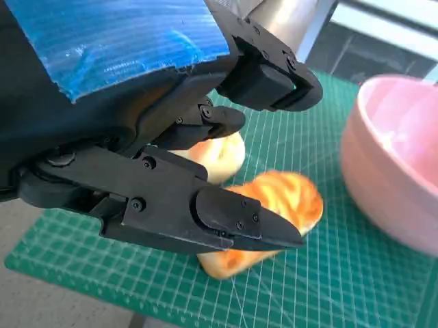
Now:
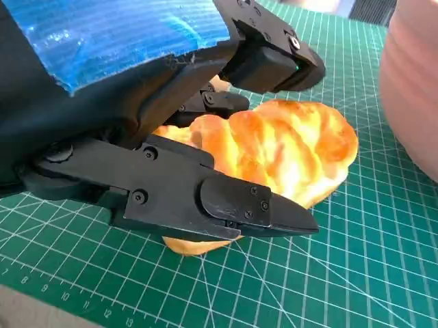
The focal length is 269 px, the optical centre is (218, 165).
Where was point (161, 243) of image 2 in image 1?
[206, 273]
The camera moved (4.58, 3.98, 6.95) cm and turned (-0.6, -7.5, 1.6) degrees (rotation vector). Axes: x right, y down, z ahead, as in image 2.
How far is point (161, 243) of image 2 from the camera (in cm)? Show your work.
Same point in image 1: (206, 273)
Lens distortion: small
Corrected for the turn = (206, 273) rotated by (0.6, 7.5, -1.6) degrees = (244, 270)
Shift in x = 244 - 161 = 83 px
Pixels from centre = 244 - 218 = 26 px
Depth = (focal length · move right - pixels from centre · move ahead) / shift = (269 · 4.58 - 26 · 6.95) / 83 = (1232.02 - 180.7) / 83 = 1051.32 / 83 = 12.7 cm
